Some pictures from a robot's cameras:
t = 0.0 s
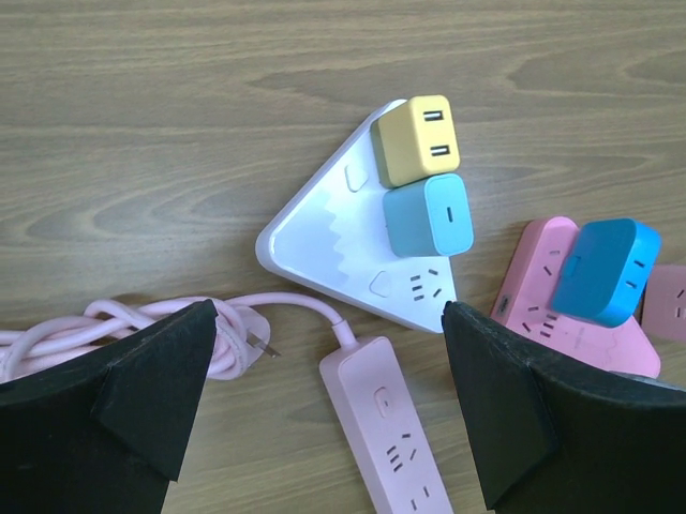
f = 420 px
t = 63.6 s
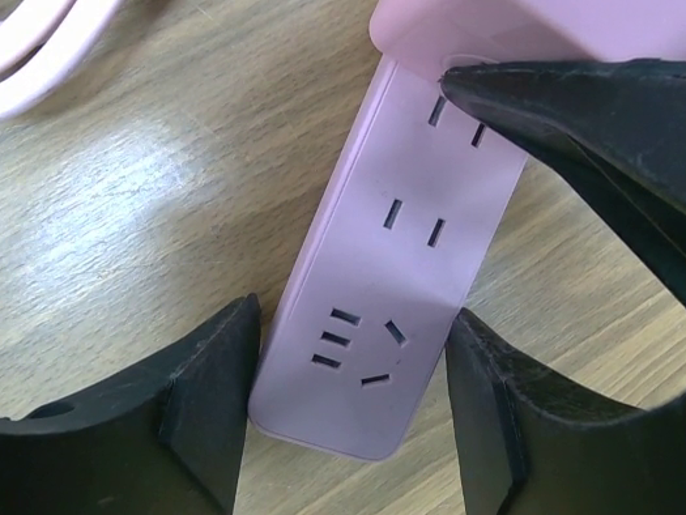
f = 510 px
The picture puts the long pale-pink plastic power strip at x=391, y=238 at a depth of 5.3 in.
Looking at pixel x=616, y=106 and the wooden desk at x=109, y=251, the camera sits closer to pixel x=616, y=106.
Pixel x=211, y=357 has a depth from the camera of 4.0 in.
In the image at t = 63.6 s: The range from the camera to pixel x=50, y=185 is 5.4 in.
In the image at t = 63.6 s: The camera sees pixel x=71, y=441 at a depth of 2.2 in.
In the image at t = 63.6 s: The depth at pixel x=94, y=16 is 4.7 in.
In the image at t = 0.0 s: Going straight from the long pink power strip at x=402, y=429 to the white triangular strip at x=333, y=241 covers 5.1 in.
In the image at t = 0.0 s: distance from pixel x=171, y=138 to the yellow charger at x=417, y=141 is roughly 6.0 in
